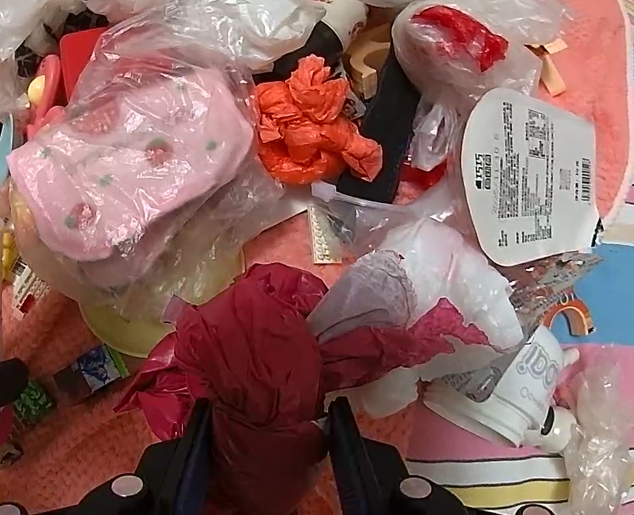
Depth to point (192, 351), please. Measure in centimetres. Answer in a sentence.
The camera sees point (192, 351) at a depth of 11.3cm.
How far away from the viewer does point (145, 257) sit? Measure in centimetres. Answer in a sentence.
From where the picture was taken, point (145, 257) is about 16.1cm away.
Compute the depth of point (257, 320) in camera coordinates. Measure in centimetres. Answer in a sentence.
Point (257, 320) sits 11.4cm from the camera.
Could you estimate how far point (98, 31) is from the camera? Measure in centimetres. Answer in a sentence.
The distance from the camera to point (98, 31) is 17.9cm.
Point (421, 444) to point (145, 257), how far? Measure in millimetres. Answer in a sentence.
The actual distance between point (421, 444) and point (145, 257) is close to 169mm.
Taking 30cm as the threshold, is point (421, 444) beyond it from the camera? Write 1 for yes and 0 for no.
0
